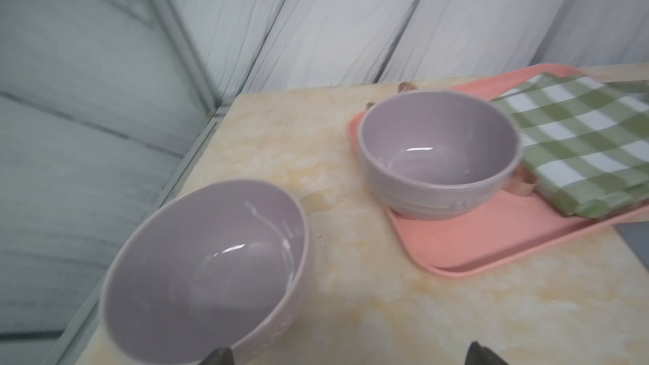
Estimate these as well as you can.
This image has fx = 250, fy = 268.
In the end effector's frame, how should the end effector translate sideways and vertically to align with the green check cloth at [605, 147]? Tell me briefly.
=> Shift 236 mm to the right and 38 mm up.
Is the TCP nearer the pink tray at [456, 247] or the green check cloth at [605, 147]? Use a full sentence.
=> Checking the pink tray at [456, 247] against the green check cloth at [605, 147], the one nearer my gripper is the pink tray.
